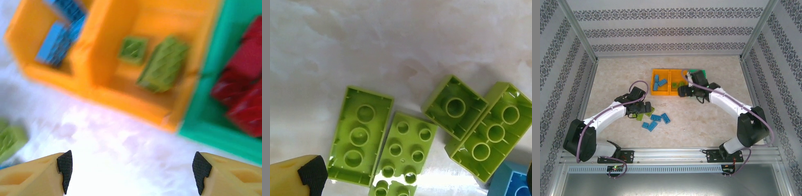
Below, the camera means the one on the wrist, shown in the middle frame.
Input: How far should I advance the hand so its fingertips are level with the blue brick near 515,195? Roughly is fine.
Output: About 3 centimetres, forward only.
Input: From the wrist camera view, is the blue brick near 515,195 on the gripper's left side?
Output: no
